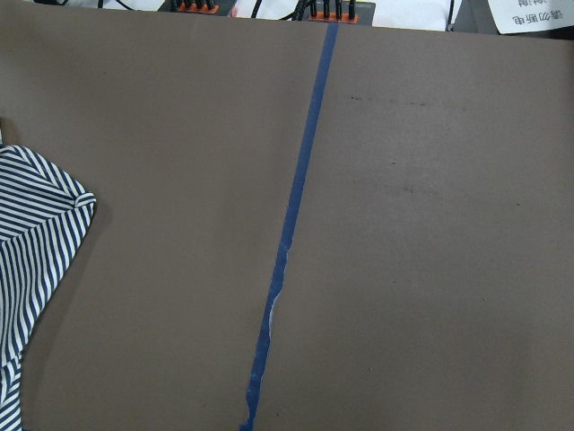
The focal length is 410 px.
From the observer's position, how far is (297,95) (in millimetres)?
379

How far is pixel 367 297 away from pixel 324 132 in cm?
14.7

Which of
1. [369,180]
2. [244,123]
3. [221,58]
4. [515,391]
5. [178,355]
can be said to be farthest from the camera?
[221,58]

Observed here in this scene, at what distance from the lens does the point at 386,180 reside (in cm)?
34.5

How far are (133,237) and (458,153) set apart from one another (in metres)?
0.285

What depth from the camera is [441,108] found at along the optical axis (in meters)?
0.358

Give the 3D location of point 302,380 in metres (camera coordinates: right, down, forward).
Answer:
(0.011, 0.122, 0.306)

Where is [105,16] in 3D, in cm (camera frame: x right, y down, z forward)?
(-19.3, -20.8, 43.7)

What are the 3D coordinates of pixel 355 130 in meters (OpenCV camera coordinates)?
(0.059, -0.073, 0.362)

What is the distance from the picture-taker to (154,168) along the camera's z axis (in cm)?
37.6

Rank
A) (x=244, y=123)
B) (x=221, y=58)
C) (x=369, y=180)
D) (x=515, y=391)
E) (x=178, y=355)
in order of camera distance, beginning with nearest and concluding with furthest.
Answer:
(x=515, y=391) < (x=178, y=355) < (x=369, y=180) < (x=244, y=123) < (x=221, y=58)

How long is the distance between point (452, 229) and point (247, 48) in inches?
9.95

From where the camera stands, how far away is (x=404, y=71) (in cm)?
37.4

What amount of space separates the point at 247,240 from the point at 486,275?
7.40 inches

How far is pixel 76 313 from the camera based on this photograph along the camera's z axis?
344 millimetres

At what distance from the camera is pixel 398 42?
1.257 feet

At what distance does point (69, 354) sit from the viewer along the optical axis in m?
0.334

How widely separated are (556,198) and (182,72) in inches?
13.62

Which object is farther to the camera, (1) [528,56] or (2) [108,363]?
(1) [528,56]

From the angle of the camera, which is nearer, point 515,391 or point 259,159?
point 515,391

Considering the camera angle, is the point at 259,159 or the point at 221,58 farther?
the point at 221,58

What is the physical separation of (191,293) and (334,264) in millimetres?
118

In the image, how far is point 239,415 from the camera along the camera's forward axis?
0.997 feet
